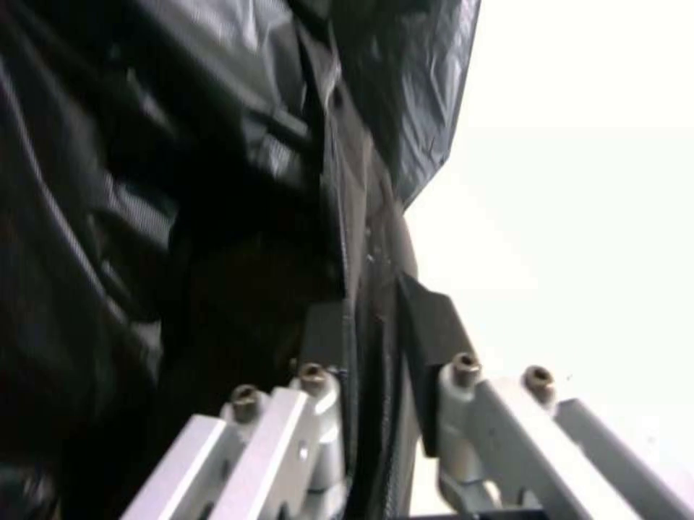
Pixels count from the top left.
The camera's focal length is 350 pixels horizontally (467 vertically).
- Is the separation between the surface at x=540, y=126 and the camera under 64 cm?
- yep
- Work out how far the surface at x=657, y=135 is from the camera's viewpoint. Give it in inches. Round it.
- 15 in
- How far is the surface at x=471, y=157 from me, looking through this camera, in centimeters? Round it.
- 39 cm
